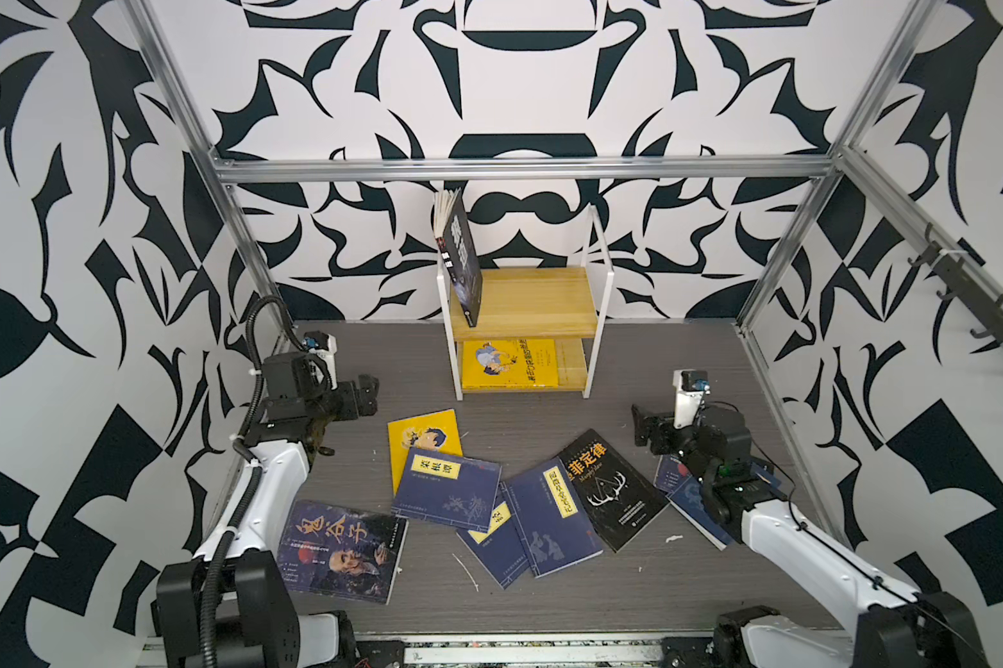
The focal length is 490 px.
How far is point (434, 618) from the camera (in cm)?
79.7
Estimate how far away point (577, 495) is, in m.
0.909
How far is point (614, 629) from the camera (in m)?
0.793
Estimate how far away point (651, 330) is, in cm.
126.5
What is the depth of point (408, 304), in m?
1.247
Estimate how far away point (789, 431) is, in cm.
110.1
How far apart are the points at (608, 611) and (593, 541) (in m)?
0.114
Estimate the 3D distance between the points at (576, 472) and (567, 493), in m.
0.066
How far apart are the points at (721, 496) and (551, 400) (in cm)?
48.4
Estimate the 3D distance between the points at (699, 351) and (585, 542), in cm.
62.6
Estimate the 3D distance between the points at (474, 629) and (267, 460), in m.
0.455
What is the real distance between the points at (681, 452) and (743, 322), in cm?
68.9
